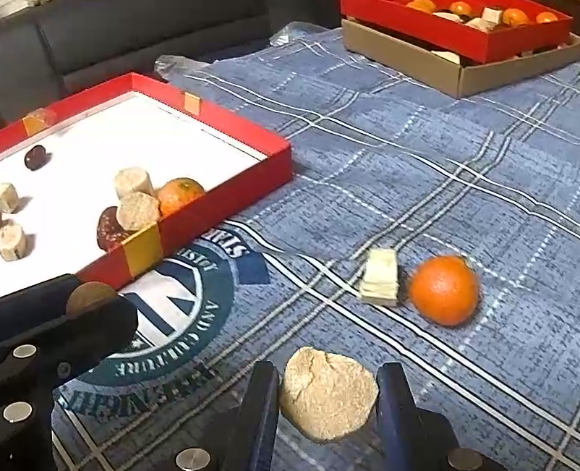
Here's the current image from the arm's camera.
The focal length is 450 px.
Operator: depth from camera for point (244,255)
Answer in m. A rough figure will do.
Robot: 0.26 m.
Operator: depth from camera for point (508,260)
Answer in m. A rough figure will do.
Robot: 0.24 m.
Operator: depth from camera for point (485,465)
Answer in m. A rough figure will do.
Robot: 0.07 m.
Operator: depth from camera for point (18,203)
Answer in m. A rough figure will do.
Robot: 0.31 m.
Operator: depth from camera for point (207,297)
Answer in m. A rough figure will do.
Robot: 0.24 m.
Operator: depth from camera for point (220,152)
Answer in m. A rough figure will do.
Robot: 0.36 m.
